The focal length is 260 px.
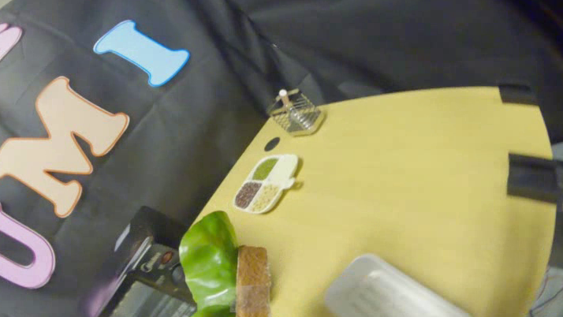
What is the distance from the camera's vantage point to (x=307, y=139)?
633mm

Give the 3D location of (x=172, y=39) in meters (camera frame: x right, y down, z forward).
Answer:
(-0.306, -0.451, 0.684)

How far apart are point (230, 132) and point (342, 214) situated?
51.6cm

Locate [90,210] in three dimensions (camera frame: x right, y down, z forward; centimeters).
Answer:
(-52.2, 13.9, 55.6)

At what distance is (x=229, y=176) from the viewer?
0.77 meters

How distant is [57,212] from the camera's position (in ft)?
1.64

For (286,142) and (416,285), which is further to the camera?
(286,142)

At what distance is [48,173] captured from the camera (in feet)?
1.59

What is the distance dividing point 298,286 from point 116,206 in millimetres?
565

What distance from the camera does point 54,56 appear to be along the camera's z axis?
19.14 inches

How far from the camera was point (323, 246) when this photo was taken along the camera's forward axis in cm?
35.1

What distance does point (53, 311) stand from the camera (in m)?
0.43

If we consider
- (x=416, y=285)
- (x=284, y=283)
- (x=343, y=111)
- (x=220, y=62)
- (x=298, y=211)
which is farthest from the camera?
(x=220, y=62)

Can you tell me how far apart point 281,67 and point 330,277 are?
86.4 centimetres

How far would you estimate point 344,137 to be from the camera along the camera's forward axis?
0.54 metres

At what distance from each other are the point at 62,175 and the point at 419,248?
2.588ft

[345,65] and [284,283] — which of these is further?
[345,65]

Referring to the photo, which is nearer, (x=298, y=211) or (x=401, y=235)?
(x=401, y=235)

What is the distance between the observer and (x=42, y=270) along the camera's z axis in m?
0.45

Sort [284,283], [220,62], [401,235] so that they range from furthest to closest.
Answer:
1. [220,62]
2. [284,283]
3. [401,235]

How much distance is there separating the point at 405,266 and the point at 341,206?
0.17 m

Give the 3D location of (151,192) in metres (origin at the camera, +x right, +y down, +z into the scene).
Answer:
(-0.365, 0.099, 0.655)

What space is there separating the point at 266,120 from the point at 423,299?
758 millimetres
